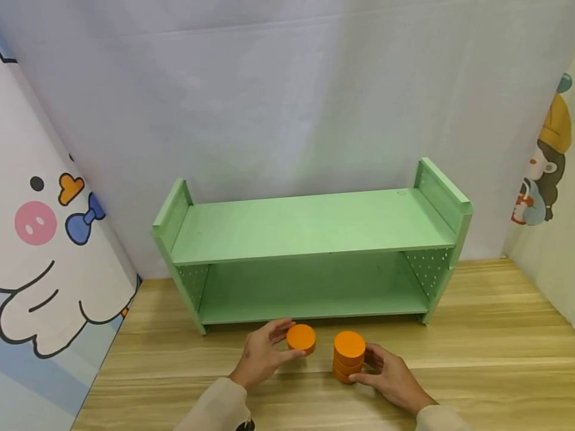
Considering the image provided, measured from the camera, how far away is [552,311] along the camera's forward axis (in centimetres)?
68.6

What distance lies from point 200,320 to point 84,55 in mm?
600

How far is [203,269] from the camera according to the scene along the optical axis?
736mm

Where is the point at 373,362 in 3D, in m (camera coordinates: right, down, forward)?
(0.162, 0.310, 0.588)

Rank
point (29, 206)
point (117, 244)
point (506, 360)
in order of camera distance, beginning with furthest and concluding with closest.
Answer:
1. point (117, 244)
2. point (506, 360)
3. point (29, 206)

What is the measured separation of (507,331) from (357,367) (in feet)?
1.150

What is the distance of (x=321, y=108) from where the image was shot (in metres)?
0.609

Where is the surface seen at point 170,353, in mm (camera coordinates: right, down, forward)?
(-255, 334, 652)

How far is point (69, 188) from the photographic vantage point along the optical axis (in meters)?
0.604

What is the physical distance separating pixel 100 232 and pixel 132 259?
147 mm

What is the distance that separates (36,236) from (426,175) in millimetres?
740

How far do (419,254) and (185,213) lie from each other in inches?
20.87

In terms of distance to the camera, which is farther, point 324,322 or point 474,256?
point 474,256

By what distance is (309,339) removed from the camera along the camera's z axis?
552 millimetres

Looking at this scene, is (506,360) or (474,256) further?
(474,256)

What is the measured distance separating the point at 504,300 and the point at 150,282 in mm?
896

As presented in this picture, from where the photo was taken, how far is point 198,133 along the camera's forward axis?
0.623 meters

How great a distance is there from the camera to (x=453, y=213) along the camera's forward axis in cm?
57.4

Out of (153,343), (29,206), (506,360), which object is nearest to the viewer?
(29,206)

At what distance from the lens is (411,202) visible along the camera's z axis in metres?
0.621

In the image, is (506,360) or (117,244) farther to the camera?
(117,244)

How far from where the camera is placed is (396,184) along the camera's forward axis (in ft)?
2.342

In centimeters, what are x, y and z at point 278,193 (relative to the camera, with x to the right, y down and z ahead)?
(-2.2, -5.6, 69.6)
